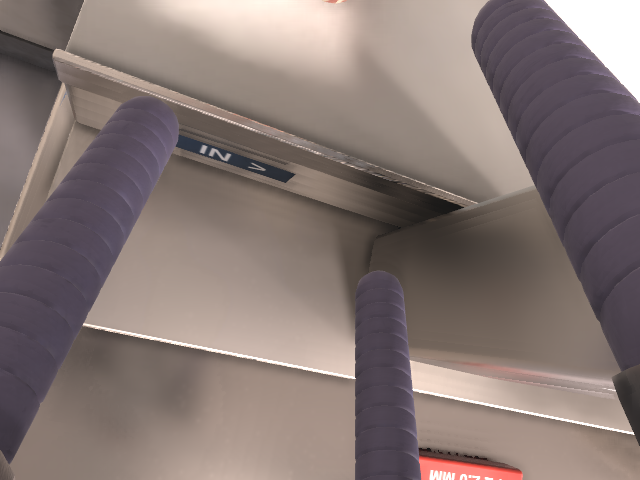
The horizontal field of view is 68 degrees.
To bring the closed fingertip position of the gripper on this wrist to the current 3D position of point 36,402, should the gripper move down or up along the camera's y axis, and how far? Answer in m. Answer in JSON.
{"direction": "down", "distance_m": 0.049}

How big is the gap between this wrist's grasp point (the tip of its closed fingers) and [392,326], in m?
0.055

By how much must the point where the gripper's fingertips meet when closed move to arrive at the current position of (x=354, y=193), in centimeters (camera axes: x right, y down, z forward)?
(1.5, -0.4, 15.2)

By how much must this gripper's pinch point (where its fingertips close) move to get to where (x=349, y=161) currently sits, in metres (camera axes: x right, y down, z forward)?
(0.009, -0.016, 0.107)

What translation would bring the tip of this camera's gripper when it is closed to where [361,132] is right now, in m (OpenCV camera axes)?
(0.018, -0.037, 0.130)

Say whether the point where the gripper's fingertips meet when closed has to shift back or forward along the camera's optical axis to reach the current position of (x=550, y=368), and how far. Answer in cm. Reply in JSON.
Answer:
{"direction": "forward", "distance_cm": 2.9}

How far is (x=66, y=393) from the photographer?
257 millimetres

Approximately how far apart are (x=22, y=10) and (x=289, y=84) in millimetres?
934

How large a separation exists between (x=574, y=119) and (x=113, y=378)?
270 mm

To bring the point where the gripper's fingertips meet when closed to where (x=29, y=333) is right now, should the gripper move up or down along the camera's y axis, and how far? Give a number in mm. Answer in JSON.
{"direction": "down", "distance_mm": 39}

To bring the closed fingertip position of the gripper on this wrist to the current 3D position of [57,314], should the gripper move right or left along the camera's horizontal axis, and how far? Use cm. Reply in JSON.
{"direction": "left", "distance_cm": 4.8}

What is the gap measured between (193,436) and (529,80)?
26.9 cm

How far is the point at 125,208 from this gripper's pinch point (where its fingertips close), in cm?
6.4

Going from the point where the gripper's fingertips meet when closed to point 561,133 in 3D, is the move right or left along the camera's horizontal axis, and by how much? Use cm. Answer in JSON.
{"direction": "right", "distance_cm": 2.7}

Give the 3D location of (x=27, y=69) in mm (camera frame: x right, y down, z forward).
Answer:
(-680, -396, 1097)

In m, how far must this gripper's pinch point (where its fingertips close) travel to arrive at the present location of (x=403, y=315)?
0.056

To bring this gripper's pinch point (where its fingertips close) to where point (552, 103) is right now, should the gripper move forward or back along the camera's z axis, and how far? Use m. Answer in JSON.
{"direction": "back", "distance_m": 0.071}

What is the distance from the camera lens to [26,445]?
0.247 m

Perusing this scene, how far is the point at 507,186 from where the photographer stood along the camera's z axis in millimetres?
303

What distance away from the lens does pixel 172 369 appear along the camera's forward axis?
0.914ft
